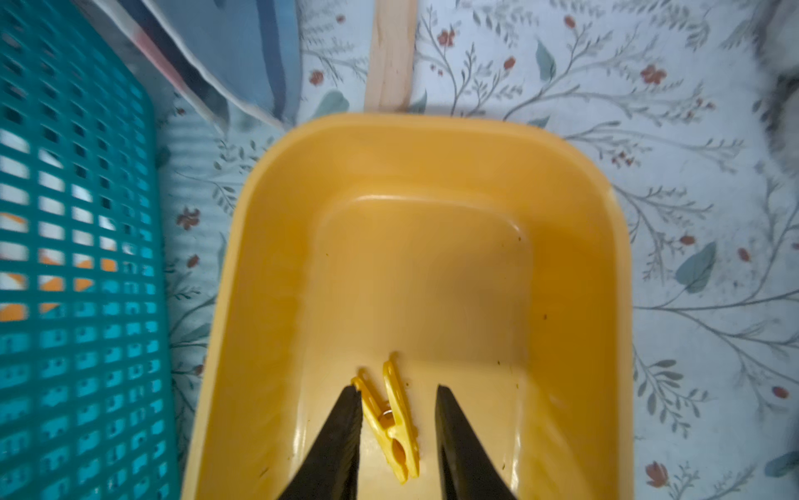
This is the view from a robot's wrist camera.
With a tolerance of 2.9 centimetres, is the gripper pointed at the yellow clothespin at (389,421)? no
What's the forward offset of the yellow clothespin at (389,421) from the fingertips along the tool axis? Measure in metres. around 0.039 metres
